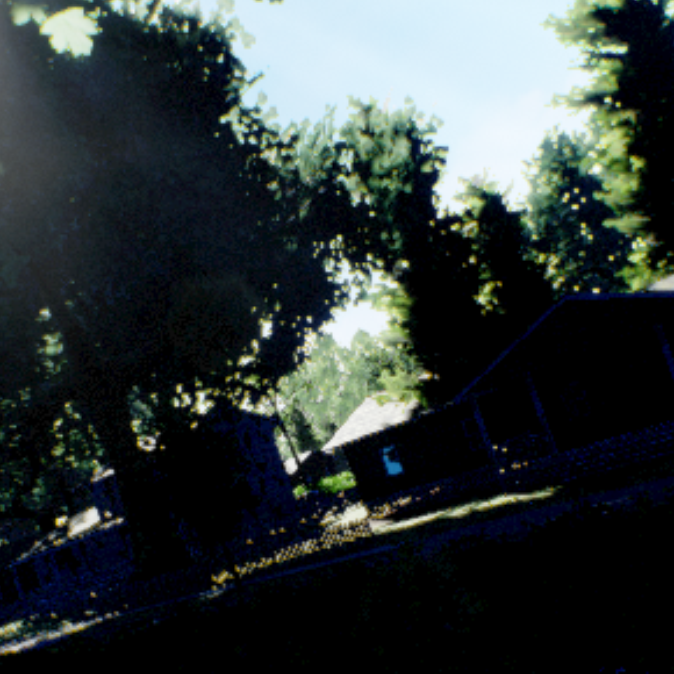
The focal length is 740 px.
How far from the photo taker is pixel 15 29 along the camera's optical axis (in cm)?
2907

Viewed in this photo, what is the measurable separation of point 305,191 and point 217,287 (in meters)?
8.99

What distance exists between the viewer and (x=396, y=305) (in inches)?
1560

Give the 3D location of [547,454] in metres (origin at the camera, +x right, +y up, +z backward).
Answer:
(8.94, -5.21, -31.86)

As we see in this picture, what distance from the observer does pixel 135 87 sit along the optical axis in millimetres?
27962

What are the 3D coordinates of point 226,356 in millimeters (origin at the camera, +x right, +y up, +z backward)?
(-5442, -1174, -36215)

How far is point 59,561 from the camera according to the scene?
5614 centimetres

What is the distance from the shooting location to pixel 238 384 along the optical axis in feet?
114

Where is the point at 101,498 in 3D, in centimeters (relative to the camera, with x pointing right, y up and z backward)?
(-1750, -1210, -5298)

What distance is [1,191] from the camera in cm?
2858

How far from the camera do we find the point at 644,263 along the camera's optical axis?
41.3 metres

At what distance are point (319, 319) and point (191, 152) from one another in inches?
551

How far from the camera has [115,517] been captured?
166 feet

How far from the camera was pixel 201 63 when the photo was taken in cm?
2793
